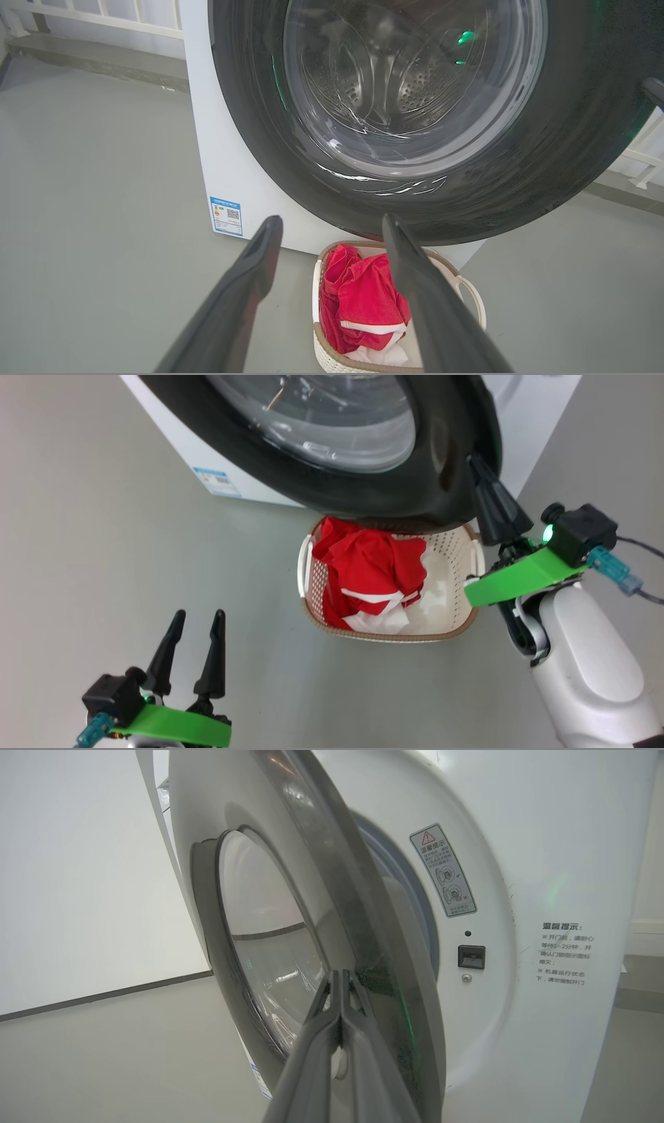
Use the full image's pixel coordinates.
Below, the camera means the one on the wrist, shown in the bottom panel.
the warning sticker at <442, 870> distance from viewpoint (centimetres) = 25.1
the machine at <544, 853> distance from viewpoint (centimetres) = 18.4
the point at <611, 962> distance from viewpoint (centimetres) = 17.9
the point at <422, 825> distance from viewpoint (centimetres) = 24.7
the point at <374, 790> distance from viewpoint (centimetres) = 26.3
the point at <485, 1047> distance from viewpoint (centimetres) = 28.4
